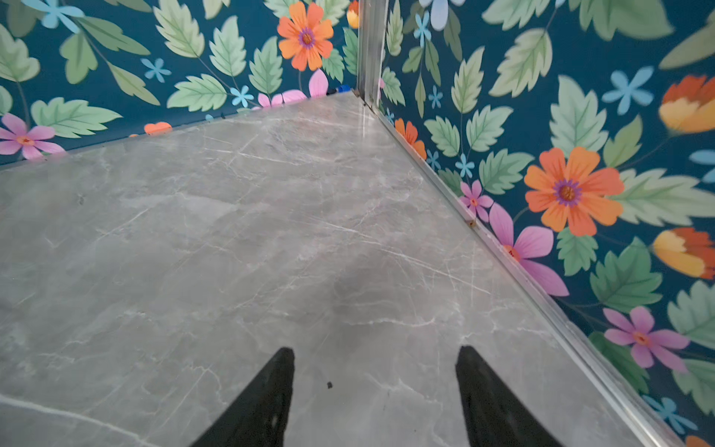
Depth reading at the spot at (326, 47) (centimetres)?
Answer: 41.3
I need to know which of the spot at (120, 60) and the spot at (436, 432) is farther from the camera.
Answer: spot at (120, 60)
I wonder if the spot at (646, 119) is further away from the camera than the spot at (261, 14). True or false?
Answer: false
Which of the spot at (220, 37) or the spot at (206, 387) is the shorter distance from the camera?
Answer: spot at (206, 387)
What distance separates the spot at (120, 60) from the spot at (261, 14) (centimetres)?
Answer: 18.1
